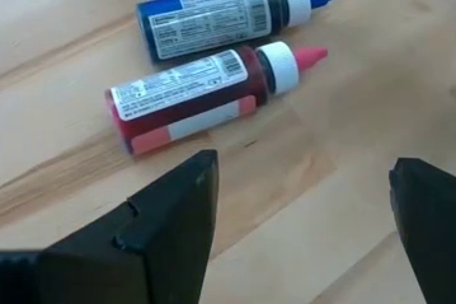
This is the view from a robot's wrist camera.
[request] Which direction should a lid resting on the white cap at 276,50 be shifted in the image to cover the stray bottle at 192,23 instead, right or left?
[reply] Left.
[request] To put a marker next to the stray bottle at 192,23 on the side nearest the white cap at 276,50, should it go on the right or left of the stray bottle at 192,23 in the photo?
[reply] Right.
